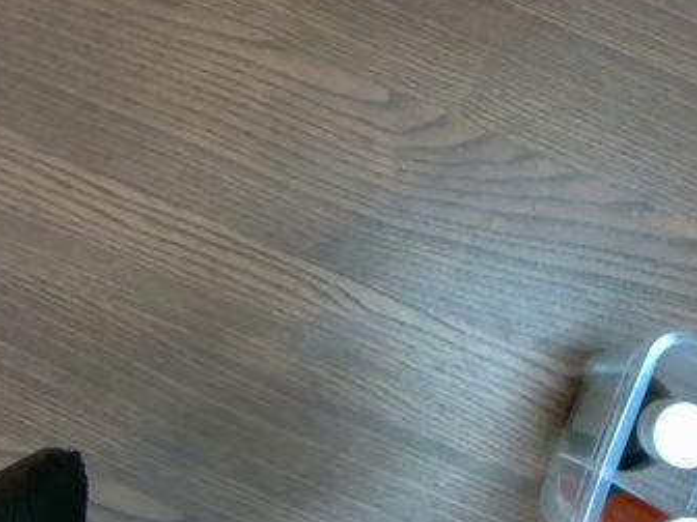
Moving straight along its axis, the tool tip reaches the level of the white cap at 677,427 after 7 in.
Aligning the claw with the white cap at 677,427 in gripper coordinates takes 5 in to the right and 5 in down.
